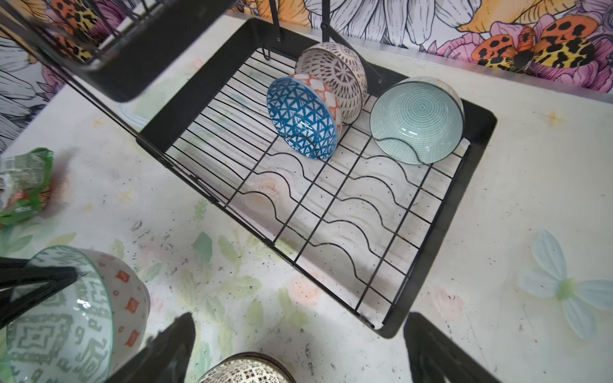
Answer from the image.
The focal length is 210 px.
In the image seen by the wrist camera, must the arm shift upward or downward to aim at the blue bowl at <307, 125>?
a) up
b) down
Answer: a)
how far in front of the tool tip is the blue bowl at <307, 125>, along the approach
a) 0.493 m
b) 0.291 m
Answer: b)
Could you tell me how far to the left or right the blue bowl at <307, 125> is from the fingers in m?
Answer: right 0.015 m
